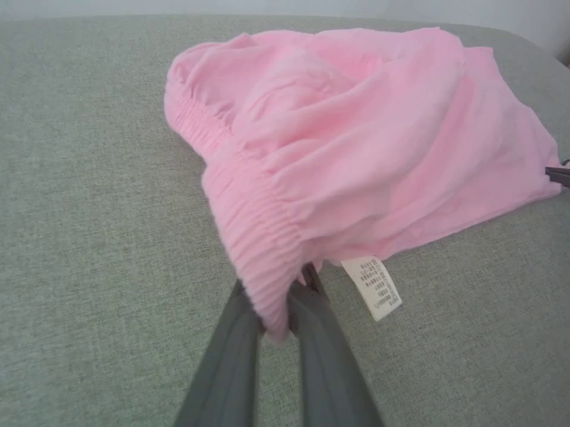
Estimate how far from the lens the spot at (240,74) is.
Around 0.157 meters.

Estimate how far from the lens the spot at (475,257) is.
Around 0.179 meters.

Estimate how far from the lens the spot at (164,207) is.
Around 0.157 meters.

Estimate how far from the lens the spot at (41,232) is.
Around 0.139 meters.

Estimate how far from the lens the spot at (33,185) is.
Around 0.152 meters.

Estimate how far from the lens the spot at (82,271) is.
Around 0.133 meters.

